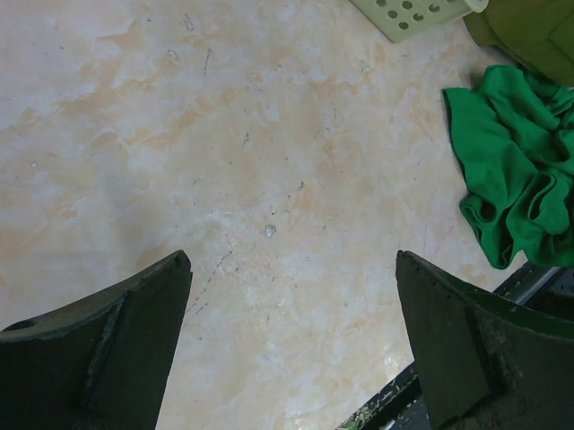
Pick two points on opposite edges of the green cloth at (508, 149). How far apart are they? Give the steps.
Real size ≈ 21.6 cm
Opposite edges: (508, 66), (508, 264)
Size in pixels = 264 − 66 = 198 px
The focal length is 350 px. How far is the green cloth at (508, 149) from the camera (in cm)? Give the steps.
Distance = focal length × real size / size in pixels = 350 × 21.6 / 198 = 38.2 cm
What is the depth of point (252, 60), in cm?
24.7
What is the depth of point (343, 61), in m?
0.29
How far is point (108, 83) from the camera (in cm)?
19.7
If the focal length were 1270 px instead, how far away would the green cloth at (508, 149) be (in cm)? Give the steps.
Distance = focal length × real size / size in pixels = 1270 × 21.6 / 198 = 138.5 cm
